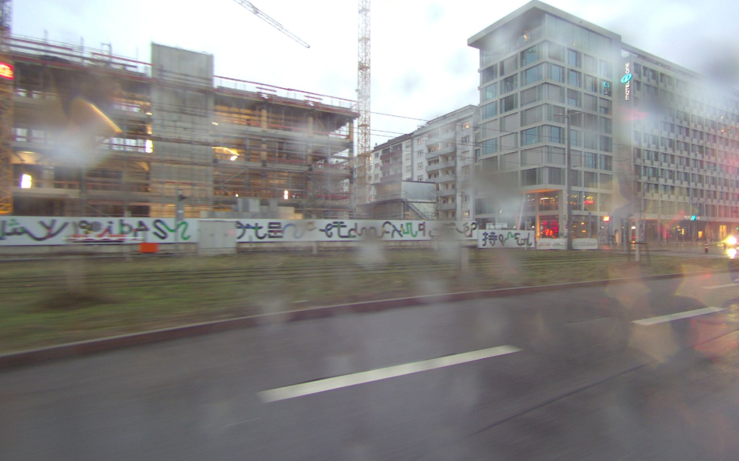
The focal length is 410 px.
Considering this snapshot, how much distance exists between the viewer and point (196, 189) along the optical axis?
42.2 meters

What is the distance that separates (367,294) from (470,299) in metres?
2.25

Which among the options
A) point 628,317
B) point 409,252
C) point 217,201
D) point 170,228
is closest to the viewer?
point 628,317

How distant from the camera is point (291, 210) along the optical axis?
130ft

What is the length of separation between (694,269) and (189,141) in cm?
4104

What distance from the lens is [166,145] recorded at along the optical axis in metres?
40.8

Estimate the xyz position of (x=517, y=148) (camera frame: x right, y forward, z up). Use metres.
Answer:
(23.88, 64.93, 12.76)

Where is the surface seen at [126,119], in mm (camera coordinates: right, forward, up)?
(-23341, 39683, 10316)

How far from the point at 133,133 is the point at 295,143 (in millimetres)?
15811

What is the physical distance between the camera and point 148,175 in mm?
40091

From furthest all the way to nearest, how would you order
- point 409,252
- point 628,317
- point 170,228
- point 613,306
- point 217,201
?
point 217,201
point 170,228
point 409,252
point 613,306
point 628,317

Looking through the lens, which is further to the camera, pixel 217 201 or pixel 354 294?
pixel 217 201

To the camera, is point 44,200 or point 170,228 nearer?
point 170,228

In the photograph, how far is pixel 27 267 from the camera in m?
18.2

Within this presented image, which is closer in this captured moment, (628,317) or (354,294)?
(628,317)

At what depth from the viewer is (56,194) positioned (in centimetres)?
3665

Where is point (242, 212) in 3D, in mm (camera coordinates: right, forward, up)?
(-11670, 37724, 1604)

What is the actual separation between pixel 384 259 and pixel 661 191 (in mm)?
75105

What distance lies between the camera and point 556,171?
62.9m

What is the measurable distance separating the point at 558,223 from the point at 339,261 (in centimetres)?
4786

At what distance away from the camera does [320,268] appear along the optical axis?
16.9 metres

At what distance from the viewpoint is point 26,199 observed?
39.5 meters

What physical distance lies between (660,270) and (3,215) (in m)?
39.3
